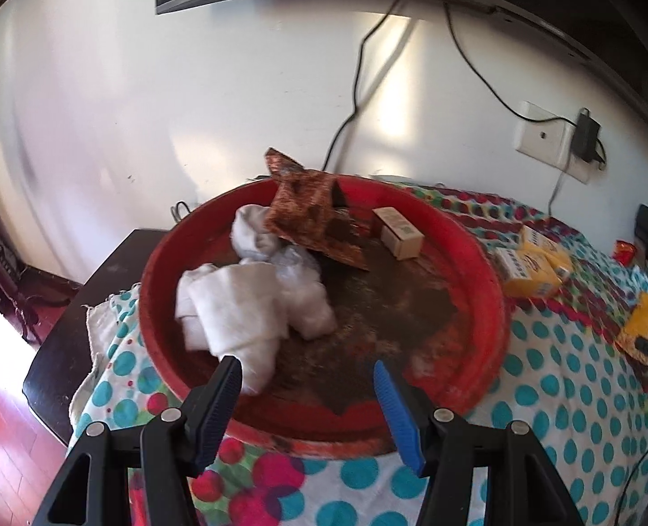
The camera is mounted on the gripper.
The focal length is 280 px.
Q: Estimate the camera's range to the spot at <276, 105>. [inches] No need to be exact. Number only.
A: 14
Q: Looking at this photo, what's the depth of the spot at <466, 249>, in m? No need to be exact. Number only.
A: 0.27
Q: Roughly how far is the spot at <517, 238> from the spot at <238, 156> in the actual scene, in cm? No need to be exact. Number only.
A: 47
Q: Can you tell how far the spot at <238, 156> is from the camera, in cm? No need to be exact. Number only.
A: 43
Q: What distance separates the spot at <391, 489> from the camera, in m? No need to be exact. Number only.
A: 0.12
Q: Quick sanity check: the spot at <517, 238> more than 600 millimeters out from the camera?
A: No
